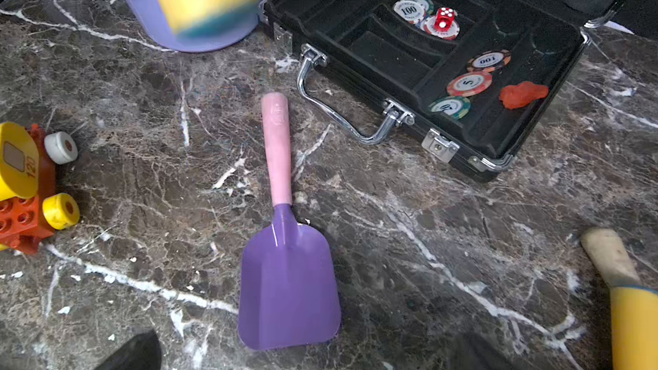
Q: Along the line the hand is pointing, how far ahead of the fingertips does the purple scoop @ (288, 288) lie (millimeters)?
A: 104
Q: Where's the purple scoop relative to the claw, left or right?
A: left
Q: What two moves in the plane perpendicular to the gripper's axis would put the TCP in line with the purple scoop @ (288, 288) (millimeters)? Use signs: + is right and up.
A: (-11, -85)
